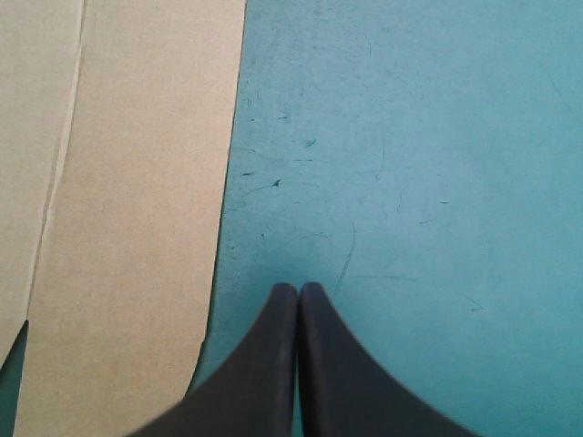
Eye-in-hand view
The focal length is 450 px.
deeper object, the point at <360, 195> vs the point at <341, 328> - the point at <360, 195>
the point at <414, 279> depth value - 26.4cm
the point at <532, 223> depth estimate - 27.0cm
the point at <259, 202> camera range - 26.8cm
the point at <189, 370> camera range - 24.6cm
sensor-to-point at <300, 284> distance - 26.2cm
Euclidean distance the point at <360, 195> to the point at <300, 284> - 6.4cm
